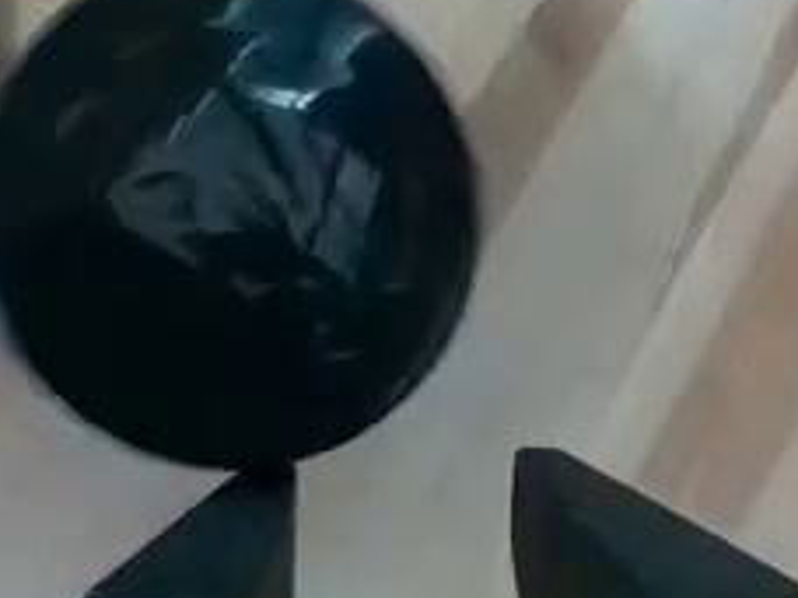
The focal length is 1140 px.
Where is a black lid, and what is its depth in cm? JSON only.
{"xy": [229, 208], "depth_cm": 9.6}
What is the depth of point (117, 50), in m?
0.096
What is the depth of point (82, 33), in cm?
9.6
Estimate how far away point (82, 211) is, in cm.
9.6
